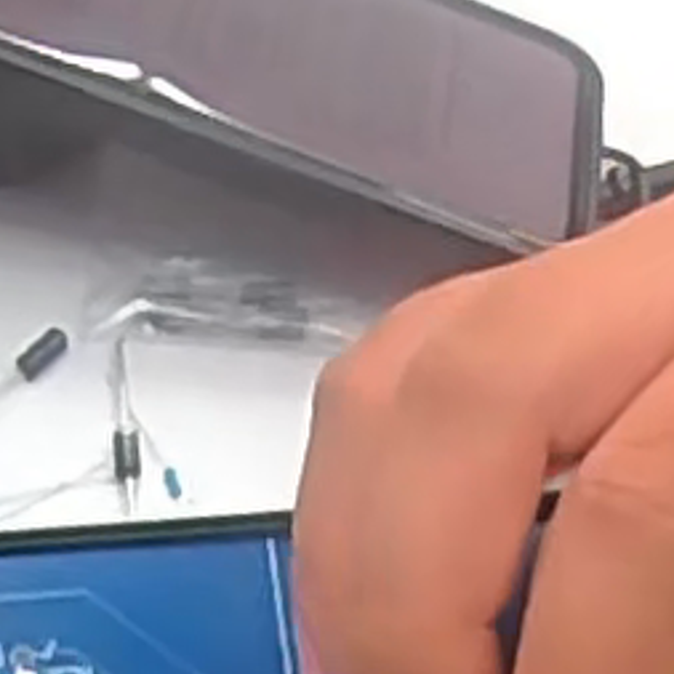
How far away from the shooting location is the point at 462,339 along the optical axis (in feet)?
0.61

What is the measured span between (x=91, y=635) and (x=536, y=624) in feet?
0.33

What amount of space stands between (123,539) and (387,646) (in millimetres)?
95

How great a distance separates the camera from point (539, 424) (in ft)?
0.60

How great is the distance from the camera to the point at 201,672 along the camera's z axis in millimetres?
255

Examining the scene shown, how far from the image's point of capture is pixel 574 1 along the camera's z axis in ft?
1.67

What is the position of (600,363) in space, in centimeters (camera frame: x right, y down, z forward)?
(2.8, 0.3, 18.5)

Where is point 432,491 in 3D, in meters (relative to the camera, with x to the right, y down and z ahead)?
(0.010, 0.017, 0.182)

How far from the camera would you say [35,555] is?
0.27m

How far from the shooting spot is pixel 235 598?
0.27 metres

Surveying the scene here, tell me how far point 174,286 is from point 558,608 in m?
0.18

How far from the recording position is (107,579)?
26.4cm

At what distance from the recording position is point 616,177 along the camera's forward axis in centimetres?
37.1

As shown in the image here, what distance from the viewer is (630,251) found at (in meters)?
0.20

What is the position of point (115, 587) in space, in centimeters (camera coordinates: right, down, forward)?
(-3.5, 3.9, 26.3)

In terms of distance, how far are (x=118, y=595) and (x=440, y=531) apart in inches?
3.74
